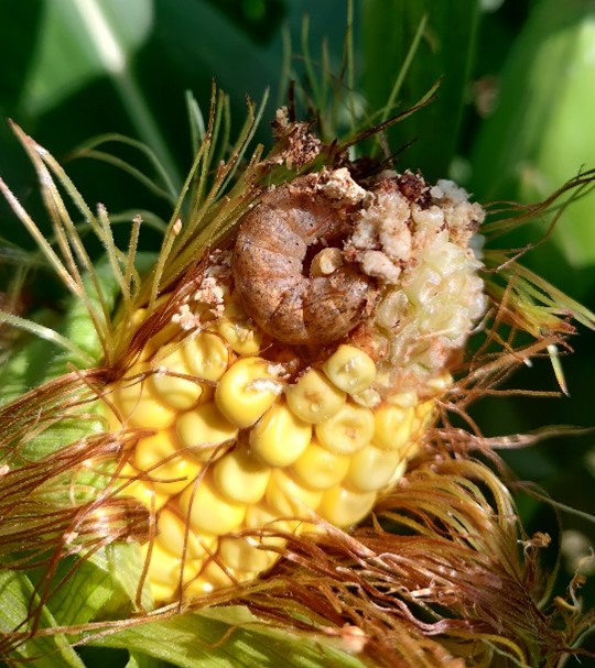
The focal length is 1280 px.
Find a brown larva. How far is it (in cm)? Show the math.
Pixel: (300, 265)
Endpoints: (280, 186), (320, 342)
Size in the image = sqrt((320 - 280)**2 + (342 - 186)**2) = 161 px
True size ~ 2.0 cm
Depth = focal length * true size / size in the image = 1280 * 2.0 / 161 = 15.9 cm
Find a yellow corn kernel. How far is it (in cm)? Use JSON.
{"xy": [247, 391], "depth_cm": 15.9}
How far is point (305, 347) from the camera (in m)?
0.163
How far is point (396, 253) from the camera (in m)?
0.152
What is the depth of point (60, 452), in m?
0.162
